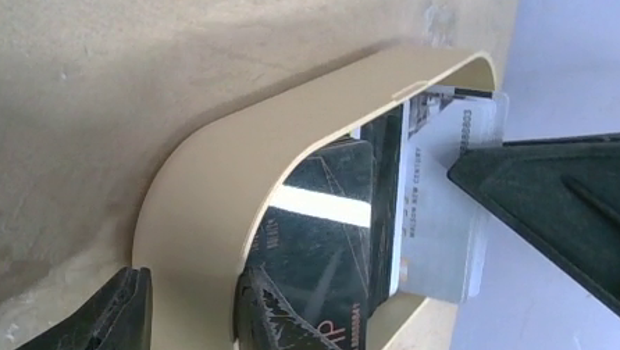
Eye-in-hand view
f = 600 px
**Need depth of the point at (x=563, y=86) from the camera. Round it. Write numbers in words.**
forty-six centimetres

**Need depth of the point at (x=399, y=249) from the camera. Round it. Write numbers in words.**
twenty-four centimetres

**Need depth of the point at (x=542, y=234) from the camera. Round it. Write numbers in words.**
twenty-one centimetres

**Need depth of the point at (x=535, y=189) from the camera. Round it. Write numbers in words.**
twenty-one centimetres

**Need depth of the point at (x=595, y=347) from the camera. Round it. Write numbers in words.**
forty-six centimetres

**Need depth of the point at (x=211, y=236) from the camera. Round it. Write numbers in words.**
fourteen centimetres

